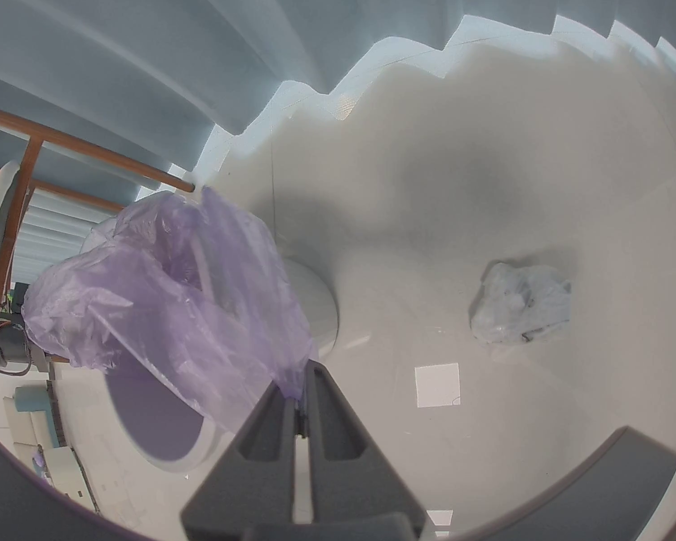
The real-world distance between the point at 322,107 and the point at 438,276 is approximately 15.0 inches.
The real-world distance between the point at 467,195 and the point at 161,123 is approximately 24.0 inches.
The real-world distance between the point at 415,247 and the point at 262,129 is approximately 16.8 inches.
